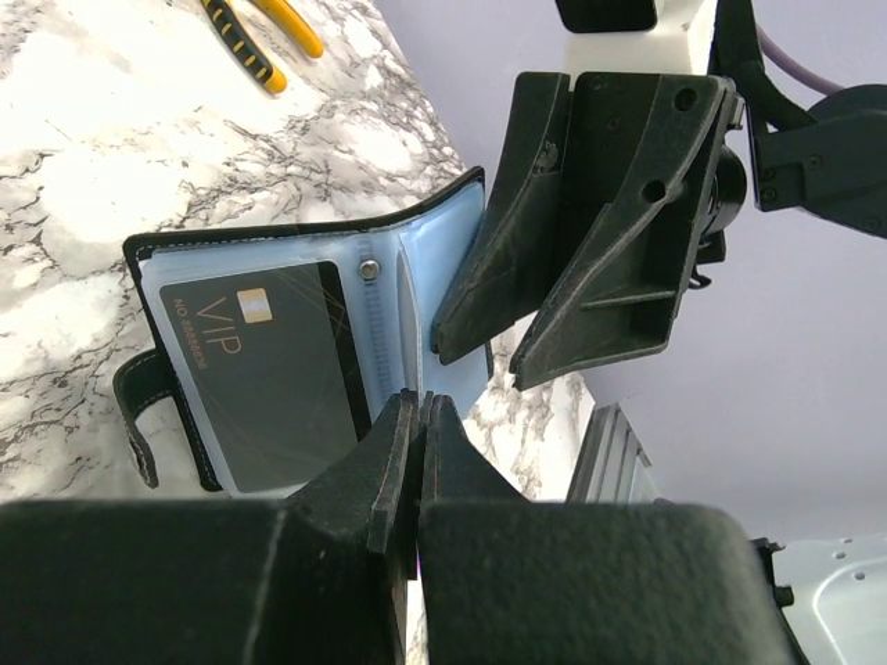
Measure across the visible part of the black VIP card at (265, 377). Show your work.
Real size ~ 5.5 cm
Edge pixels: (198, 392), (357, 357)
Size in the image = sqrt((357 - 198)**2 + (392 - 357)**2) = 163 px
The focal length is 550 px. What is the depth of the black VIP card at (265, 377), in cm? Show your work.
Distance = focal length * real size / size in the image = 550 * 5.5 / 163 = 18.6 cm
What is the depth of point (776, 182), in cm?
24.9
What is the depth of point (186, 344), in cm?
17.4
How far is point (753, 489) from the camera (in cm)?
62.2
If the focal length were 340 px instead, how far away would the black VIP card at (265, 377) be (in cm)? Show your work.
Distance = focal length * real size / size in the image = 340 * 5.5 / 163 = 11.5 cm
